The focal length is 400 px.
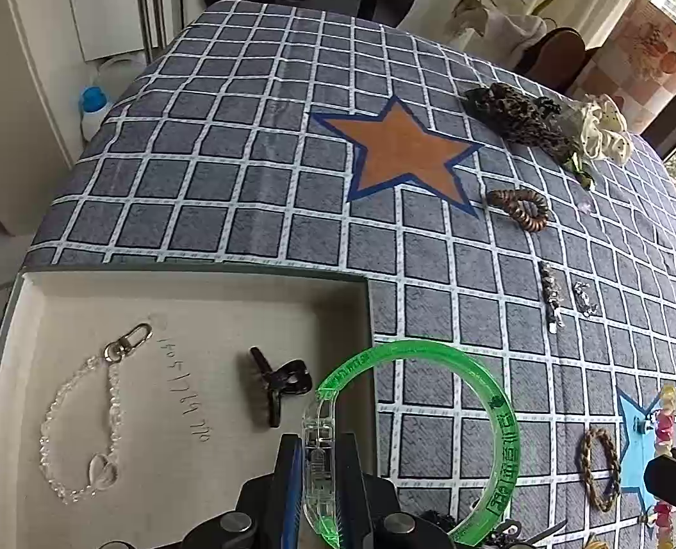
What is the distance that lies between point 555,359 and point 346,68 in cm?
34.6

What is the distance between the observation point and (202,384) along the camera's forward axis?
0.20 meters

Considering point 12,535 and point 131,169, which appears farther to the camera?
point 131,169

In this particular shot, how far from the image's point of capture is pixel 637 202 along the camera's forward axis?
41.1 centimetres

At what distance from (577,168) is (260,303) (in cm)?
37.7

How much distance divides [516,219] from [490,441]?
18.1 centimetres

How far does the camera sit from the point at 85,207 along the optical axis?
0.25m

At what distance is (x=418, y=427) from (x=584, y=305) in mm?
194

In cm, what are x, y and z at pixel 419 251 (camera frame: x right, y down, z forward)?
(5.8, -1.7, 27.9)

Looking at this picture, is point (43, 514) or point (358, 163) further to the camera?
point (358, 163)

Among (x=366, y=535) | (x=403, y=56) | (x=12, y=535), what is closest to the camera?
(x=366, y=535)

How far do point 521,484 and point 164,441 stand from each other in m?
0.22

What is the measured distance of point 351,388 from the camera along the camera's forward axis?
0.687 ft

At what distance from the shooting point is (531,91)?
472mm

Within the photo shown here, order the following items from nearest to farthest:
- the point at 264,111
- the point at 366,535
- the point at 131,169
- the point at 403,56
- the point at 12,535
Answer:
the point at 366,535
the point at 12,535
the point at 131,169
the point at 264,111
the point at 403,56

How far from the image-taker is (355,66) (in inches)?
15.48

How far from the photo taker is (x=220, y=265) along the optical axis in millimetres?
209

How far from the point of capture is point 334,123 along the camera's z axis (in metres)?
0.33

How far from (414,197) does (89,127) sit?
2.827ft

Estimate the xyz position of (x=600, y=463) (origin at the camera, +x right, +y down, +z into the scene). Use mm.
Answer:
(202, 131, 226)

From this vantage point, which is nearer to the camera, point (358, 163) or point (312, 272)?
point (312, 272)

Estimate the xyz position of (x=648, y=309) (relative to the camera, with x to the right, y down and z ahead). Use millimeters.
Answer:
(322, 18, 317)

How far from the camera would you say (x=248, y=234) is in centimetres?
25.9
